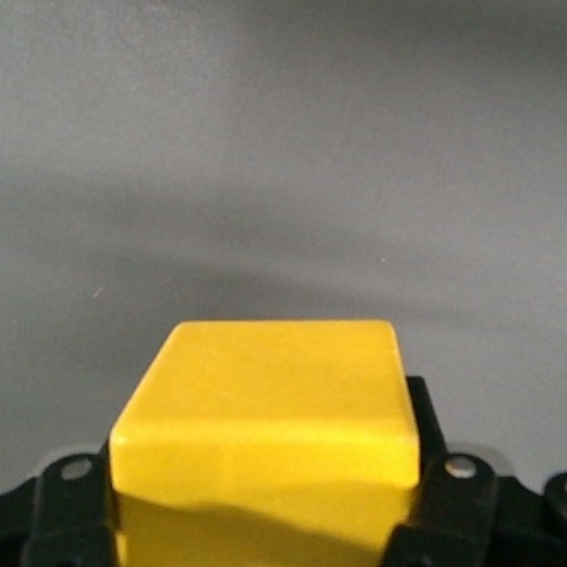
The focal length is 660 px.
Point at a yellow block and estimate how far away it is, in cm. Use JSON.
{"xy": [266, 443], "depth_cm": 11.1}
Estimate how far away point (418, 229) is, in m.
0.31
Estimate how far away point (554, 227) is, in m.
0.31
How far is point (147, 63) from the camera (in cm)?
31.1
